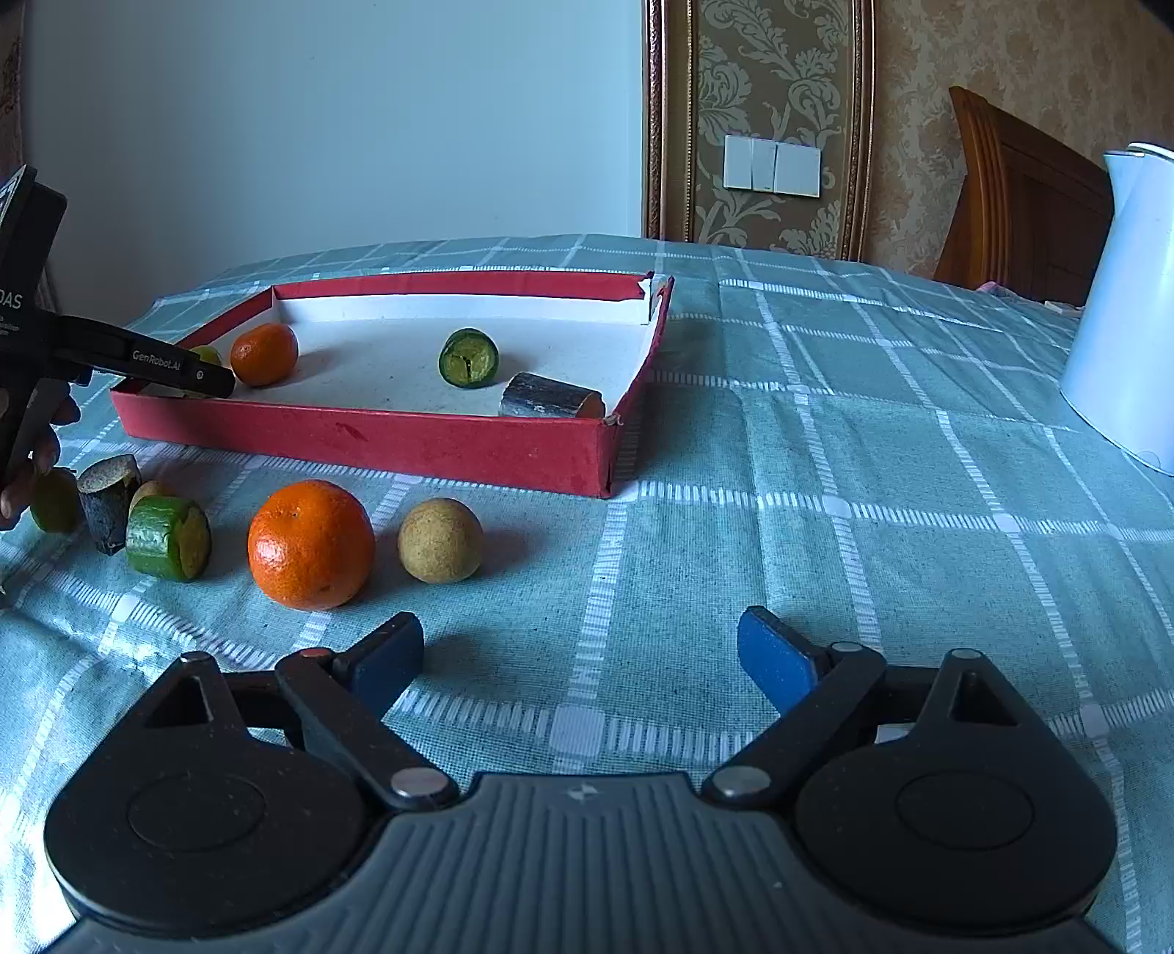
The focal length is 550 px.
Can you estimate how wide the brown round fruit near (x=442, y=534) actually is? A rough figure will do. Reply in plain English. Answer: Probably around 27 mm.
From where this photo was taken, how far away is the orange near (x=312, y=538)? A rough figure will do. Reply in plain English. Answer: Looks like 153 mm.
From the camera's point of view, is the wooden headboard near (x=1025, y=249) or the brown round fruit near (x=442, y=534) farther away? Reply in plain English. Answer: Probably the wooden headboard.
